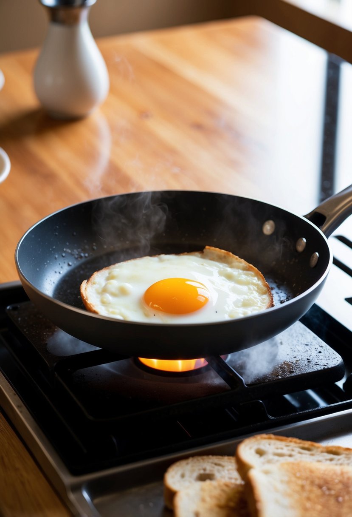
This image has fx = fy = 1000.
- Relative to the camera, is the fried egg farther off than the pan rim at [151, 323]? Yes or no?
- Yes
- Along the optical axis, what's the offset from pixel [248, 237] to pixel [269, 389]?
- Roughly -136 millimetres
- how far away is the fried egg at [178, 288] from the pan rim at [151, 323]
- Roughly 104 millimetres
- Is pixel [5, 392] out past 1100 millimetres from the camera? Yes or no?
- No
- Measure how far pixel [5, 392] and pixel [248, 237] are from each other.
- Roughly 234 millimetres
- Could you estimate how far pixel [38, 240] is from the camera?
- Roughly 733 millimetres
